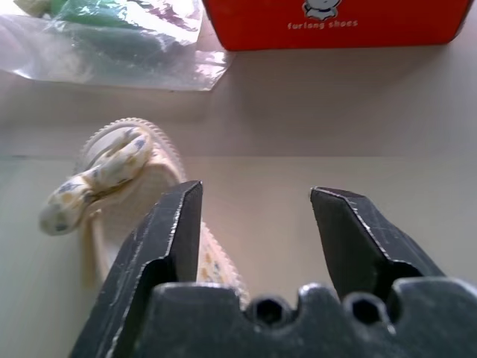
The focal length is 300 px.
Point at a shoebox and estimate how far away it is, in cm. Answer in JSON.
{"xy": [367, 24], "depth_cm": 22.0}
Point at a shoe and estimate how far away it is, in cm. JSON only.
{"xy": [128, 163], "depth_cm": 14.4}
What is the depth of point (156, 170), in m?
0.158
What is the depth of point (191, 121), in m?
0.250
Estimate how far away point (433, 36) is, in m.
0.217
